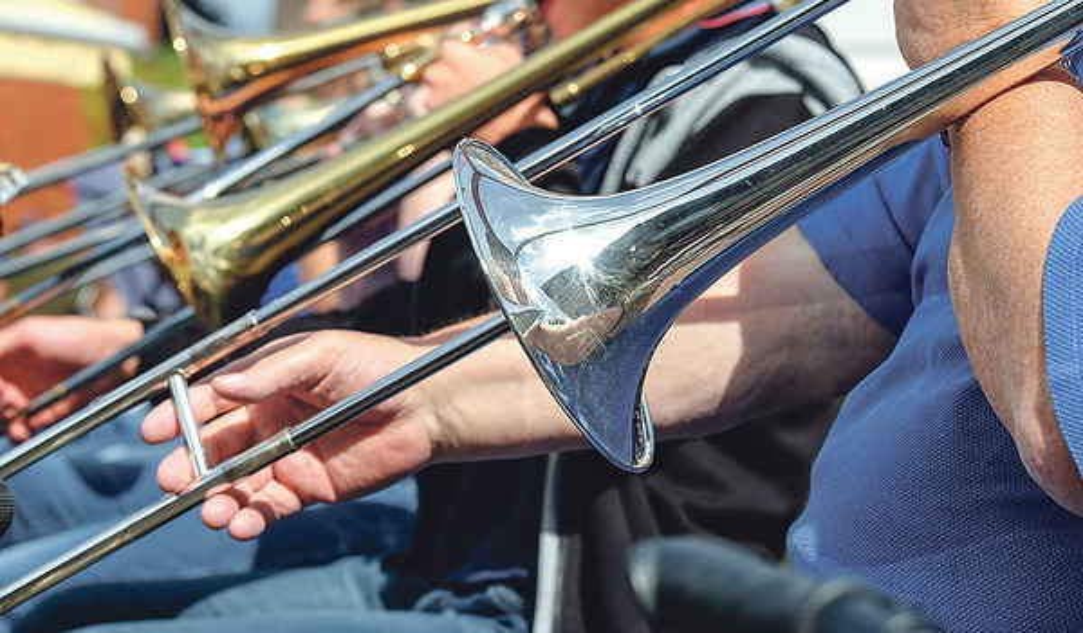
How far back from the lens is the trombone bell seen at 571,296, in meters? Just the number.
0.906
